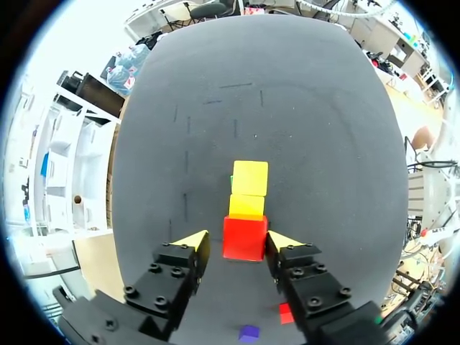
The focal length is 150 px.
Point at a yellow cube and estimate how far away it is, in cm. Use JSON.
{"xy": [249, 174], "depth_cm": 13.3}
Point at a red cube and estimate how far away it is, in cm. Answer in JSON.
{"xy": [245, 235], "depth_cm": 10.2}
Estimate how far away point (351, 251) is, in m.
0.178
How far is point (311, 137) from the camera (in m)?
0.213
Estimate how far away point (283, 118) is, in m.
0.224
